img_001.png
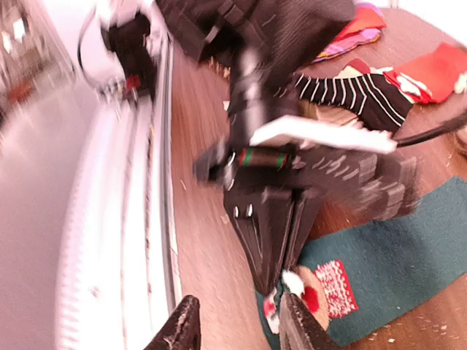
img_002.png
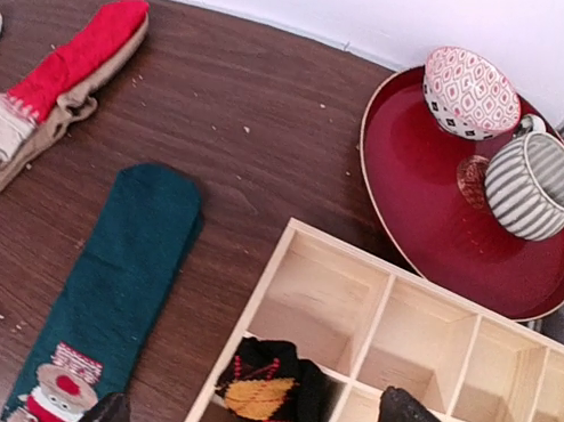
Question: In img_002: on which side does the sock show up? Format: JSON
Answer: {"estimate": "left"}

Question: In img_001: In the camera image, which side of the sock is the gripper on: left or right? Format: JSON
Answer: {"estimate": "left"}

